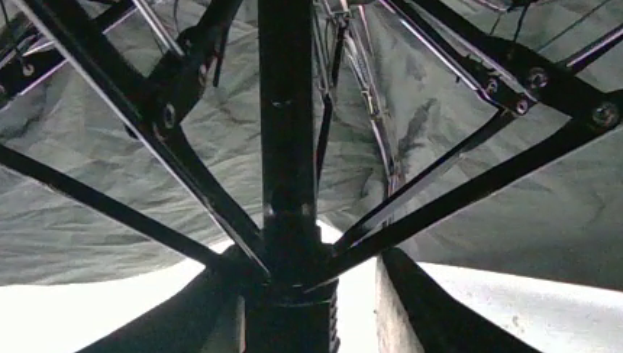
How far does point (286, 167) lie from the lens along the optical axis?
0.133 meters

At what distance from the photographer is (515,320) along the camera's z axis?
19.11 inches

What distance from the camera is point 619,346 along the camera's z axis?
0.437m

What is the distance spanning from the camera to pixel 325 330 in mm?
129

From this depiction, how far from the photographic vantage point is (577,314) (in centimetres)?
46.2

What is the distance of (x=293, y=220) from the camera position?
0.432 feet
